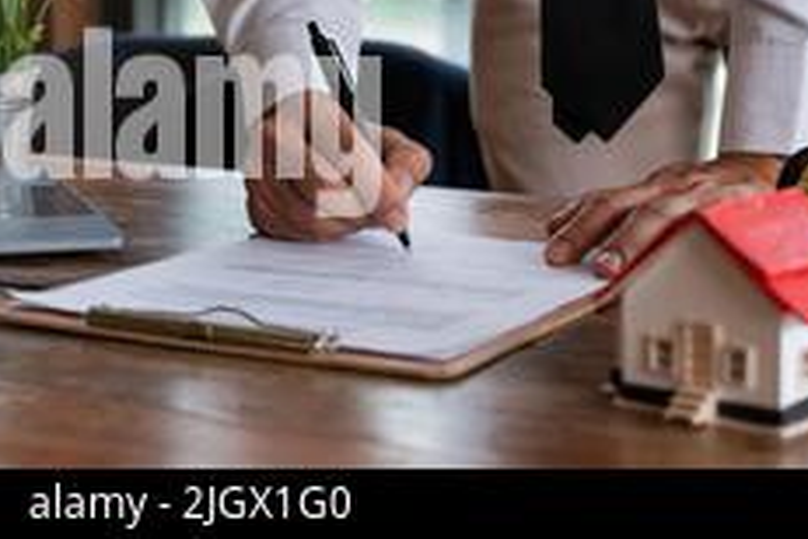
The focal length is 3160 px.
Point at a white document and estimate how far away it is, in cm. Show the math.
Pixel: (351, 292)
Edge pixels: (22, 299), (596, 285)
Size in the image = √((596 - 22)² + (299 - 285)²) = 574 px
Actual size ≈ 27.6 cm
Distance from the camera = focal length · actual size / size in the image = 3160 · 27.6 / 574 = 151.9 cm
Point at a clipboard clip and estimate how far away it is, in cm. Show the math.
Pixel: (211, 327)
Edge pixels: (85, 313), (337, 341)
Size in the image = √((337 - 85)² + (341 - 313)²) = 254 px
Actual size ≈ 11.4 cm
Distance from the camera = focal length · actual size / size in the image = 3160 · 11.4 / 254 = 141.8 cm
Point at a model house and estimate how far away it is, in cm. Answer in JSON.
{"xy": [753, 316], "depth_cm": 126.1}
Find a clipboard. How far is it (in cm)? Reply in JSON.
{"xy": [292, 337], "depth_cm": 140.0}
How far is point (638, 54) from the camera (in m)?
1.780
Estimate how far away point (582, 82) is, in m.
1.789
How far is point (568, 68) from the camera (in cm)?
179.2
